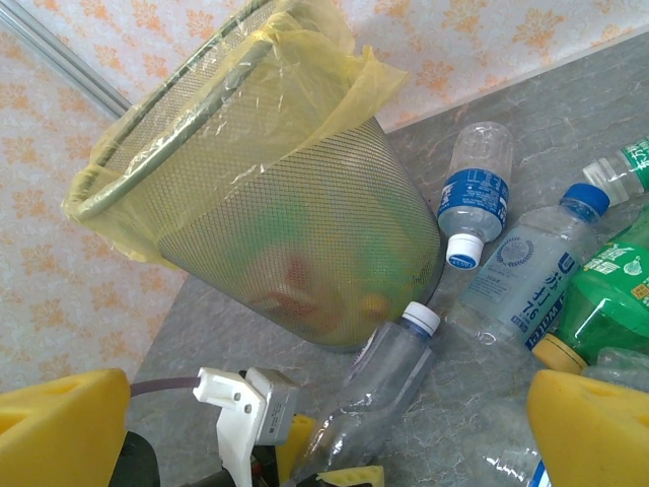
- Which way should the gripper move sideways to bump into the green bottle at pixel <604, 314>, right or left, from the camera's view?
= right
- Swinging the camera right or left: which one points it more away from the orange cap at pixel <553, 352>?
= left
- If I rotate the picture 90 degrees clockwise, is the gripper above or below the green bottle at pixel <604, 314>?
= above
